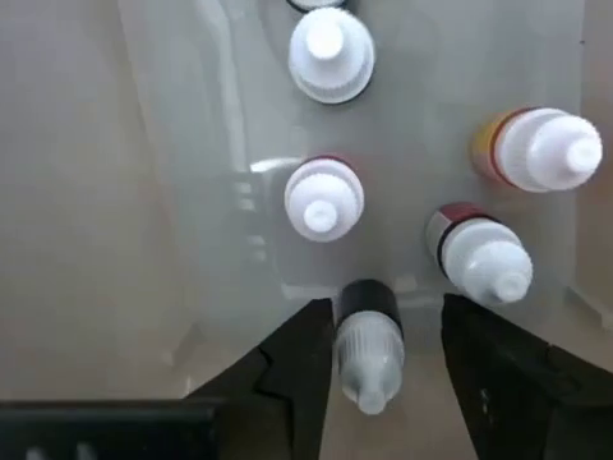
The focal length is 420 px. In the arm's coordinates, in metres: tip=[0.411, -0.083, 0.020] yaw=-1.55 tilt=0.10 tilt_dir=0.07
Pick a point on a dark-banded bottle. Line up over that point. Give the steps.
Dark-banded bottle: pixel (368, 345)
Where the gripper would land: (383, 304)
Gap right in the image: about -0.004 m
Gap up in the image: about -0.005 m
Image right, in the arm's axes = (cos(yaw), sin(yaw)) = (cos(-1.55), sin(-1.55)) = (0.021, -1.000)
Image up, in the arm's axes = (-sin(yaw), cos(yaw)) = (1.000, 0.021)
Move = gap right * image right + gap up * image up = -0.004 * (0.021, -1.000) + (-0.005) * (1.000, 0.021) = (-0.005, 0.004) m
New position = tip + move = (0.411, -0.083) + (-0.005, 0.004) = (0.406, -0.079) m
Length of the move = sqrt((-0.005)^2 + 0.004^2) = 0.006 m
Lined up before the move (within 0.02 m)? 0.006 < 0.02, so yes
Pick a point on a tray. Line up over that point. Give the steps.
Tray: pixel (190, 192)
Where the gripper would land: (383, 304)
Gap right in the image: about -0.057 m
Gap up in the image: about 0.027 m
Image right, in the arm's axes = (cos(yaw), sin(yaw)) = (cos(-1.55), sin(-1.55)) = (0.021, -1.000)
Image up, in the arm's axes = (-sin(yaw), cos(yaw)) = (1.000, 0.021)
Move = gap right * image right + gap up * image up = -0.057 * (0.021, -1.000) + 0.027 * (1.000, 0.021) = (0.026, 0.058) m
New position = tip + move = (0.411, -0.083) + (0.026, 0.058) = (0.437, -0.025) m
Length of the move = sqrt(0.026^2 + 0.058^2) = 0.064 m
Lined up before the move (within 0.02 m)? 0.064 >= 0.02, so no
